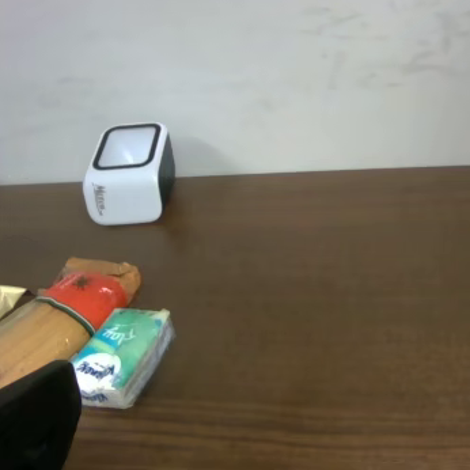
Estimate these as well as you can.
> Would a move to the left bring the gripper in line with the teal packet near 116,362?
Yep
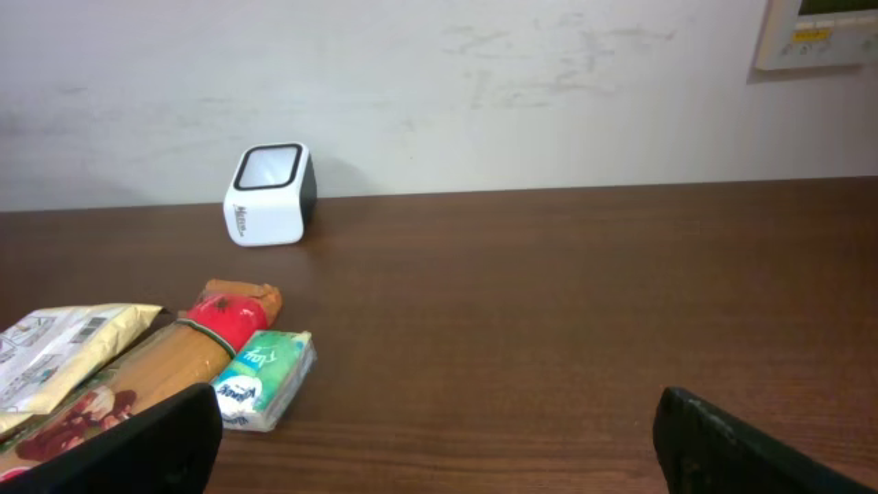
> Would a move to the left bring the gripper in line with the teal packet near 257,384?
Yep
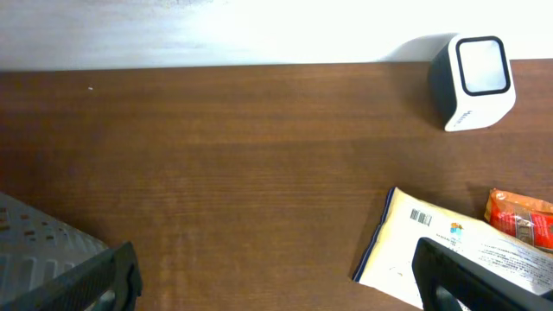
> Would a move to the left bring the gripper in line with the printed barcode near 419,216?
Nope
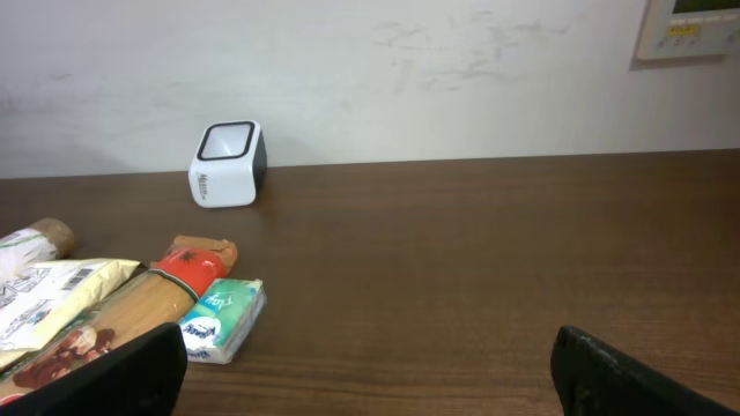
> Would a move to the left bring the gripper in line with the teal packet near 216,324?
Yep
